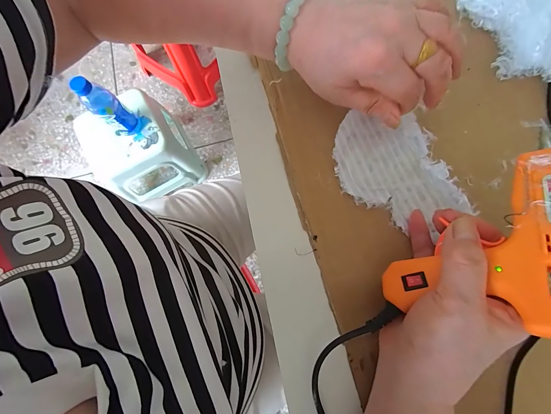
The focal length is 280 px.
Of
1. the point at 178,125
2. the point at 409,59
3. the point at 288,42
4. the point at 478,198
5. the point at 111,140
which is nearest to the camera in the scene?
the point at 409,59

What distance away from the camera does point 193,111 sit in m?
1.16

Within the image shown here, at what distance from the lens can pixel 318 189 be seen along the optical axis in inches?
9.88

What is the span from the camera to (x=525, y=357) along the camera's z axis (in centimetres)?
21.3

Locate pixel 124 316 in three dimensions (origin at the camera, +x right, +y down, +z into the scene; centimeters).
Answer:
(-9.5, 6.9, 17.6)

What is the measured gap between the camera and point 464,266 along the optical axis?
0.521 ft

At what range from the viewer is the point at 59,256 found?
0.15m

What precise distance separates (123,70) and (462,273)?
146.1 centimetres

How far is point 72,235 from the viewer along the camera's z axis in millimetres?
162

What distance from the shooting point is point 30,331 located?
13.9cm

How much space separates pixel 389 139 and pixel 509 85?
127 millimetres

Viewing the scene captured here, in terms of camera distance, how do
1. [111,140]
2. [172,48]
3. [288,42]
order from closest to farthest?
[288,42]
[111,140]
[172,48]

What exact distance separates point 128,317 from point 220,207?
29.5 cm

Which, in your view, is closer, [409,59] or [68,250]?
[68,250]

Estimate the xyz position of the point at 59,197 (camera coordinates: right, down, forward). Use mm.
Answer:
(-127, -5, 165)

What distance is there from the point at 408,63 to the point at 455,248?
0.13m

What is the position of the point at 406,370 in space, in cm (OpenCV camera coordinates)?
(8.0, 9.9, 16.9)

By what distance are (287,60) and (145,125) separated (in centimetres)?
75.0

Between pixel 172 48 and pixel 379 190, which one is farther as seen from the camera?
pixel 172 48

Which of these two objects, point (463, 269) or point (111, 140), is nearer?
point (463, 269)

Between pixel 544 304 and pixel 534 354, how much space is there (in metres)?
0.11

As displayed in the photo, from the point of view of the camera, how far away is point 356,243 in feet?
0.79

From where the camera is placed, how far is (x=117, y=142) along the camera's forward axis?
2.759ft
